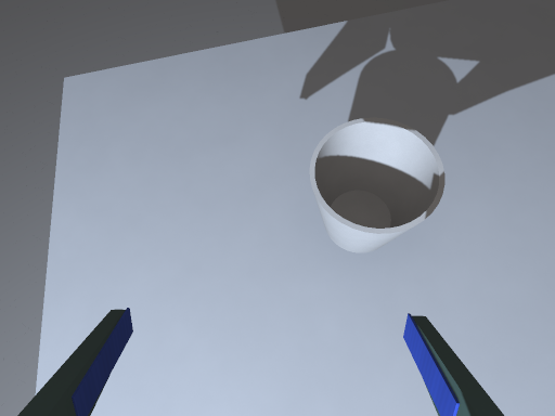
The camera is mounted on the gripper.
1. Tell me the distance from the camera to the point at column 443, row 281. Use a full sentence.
The camera's distance to the point at column 443, row 281 comes out to 9.7 in.
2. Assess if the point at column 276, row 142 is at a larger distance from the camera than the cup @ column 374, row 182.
Yep.
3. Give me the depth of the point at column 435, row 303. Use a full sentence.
The point at column 435, row 303 is at a depth of 9.5 in.
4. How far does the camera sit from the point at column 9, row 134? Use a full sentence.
The camera is separated from the point at column 9, row 134 by 59.3 in.
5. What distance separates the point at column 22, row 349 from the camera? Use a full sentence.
The range from the camera to the point at column 22, row 349 is 44.9 in.
